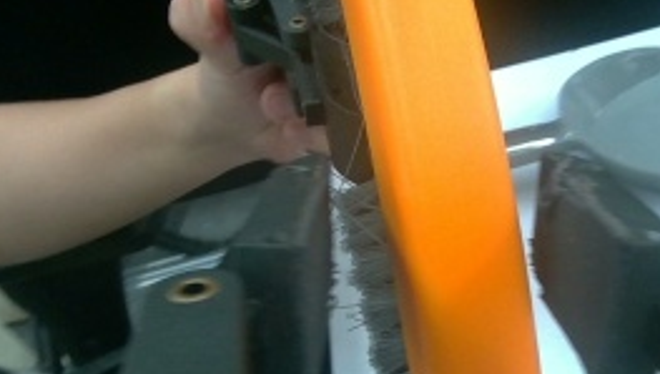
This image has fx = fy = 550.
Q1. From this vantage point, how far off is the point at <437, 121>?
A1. Roughly 8.2 centimetres

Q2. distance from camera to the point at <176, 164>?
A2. Roughly 32.7 centimetres

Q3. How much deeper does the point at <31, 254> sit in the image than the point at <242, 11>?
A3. Roughly 21.7 centimetres

